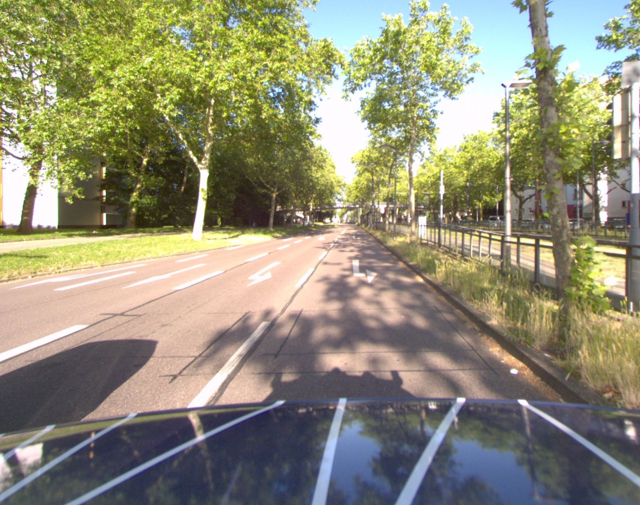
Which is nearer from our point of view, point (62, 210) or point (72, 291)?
point (72, 291)

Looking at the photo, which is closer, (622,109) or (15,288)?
(622,109)

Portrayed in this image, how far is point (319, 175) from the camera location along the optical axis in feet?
160

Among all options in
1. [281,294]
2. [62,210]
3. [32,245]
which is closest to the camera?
[281,294]

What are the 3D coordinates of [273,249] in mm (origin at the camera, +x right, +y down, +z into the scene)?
(-2778, -254, 21568)

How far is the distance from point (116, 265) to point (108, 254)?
1637mm

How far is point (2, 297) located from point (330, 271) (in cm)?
845

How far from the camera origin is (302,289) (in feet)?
28.9

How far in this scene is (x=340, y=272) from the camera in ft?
37.5

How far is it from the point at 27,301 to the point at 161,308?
12.2 feet

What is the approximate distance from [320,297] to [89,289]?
6551 millimetres

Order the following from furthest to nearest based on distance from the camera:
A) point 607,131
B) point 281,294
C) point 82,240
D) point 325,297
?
point 607,131 → point 82,240 → point 281,294 → point 325,297

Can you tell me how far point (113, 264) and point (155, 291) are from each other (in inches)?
248

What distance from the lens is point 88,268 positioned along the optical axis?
13.3 m

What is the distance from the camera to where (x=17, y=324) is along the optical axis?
675 centimetres

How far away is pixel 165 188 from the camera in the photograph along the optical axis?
125 feet

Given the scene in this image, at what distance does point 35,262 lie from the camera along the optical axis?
12.9m

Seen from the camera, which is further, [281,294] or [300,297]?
[281,294]

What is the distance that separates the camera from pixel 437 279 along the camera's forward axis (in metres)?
7.99

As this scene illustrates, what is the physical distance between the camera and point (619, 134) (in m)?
5.27

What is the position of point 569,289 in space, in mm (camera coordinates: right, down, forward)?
(2934, 434, 3961)

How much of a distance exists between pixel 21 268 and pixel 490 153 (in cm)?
4212

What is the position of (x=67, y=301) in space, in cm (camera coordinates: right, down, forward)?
(-583, 108, 864)
